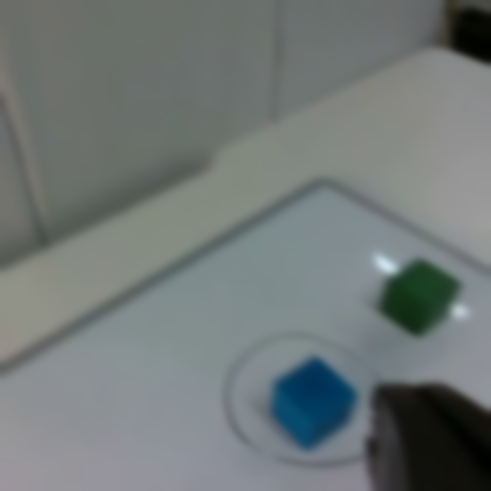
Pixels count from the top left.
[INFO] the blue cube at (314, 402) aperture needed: 6.6 cm
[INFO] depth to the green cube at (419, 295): 59.3 cm
